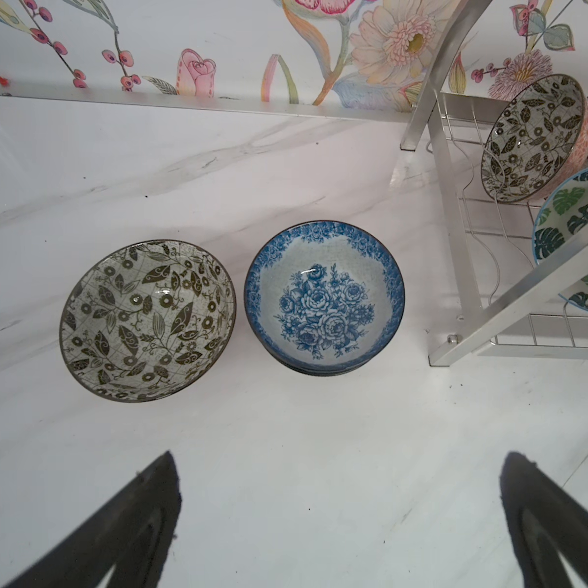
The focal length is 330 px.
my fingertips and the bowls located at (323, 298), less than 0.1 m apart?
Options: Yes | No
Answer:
No
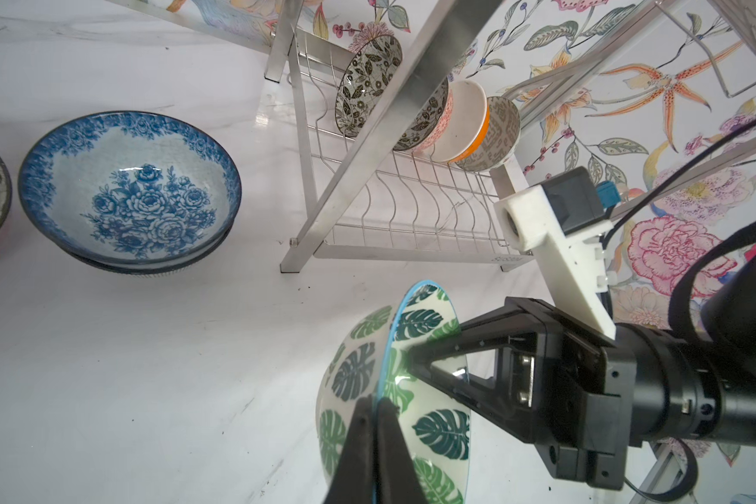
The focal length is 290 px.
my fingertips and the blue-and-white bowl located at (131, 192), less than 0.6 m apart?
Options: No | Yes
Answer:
Yes
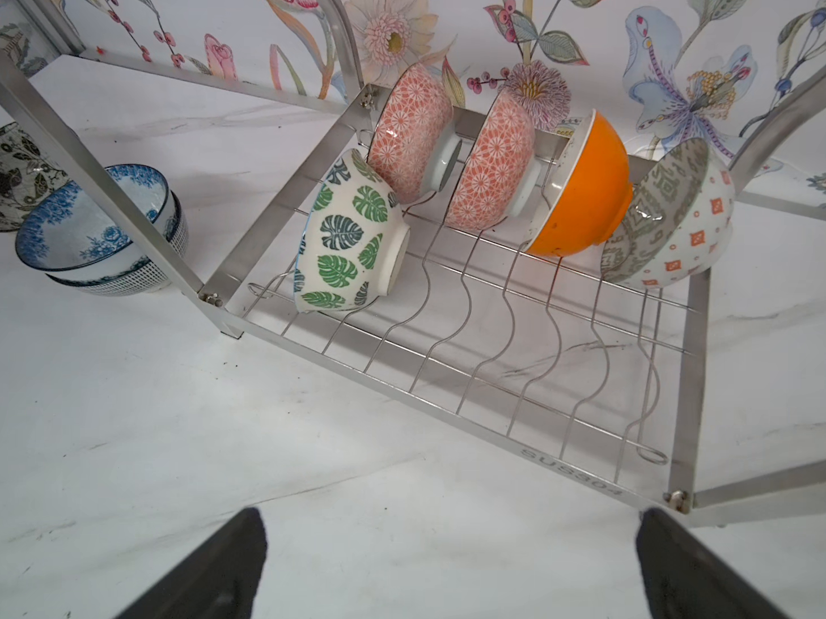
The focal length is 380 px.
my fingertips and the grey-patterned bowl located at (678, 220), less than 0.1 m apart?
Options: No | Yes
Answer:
No
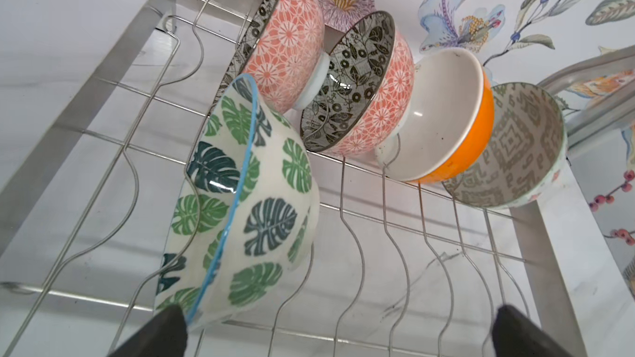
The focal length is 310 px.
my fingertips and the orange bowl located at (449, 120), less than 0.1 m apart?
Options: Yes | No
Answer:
No
